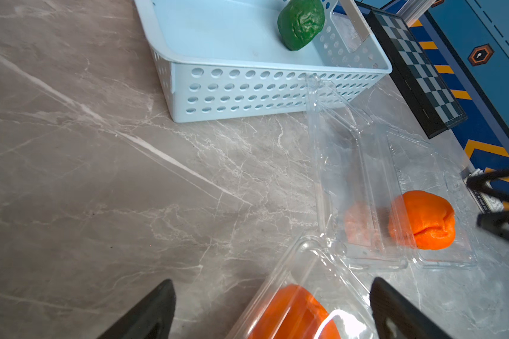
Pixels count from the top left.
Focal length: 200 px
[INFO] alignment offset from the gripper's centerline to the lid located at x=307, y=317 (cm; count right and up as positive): [2.3, -6.2]
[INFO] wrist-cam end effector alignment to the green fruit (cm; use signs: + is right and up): [3.7, 14.9]
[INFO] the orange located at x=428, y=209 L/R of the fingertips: right
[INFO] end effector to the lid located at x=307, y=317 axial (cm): 2.3
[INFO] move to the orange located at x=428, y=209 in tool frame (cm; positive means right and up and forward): [19.5, -6.2, 14.7]
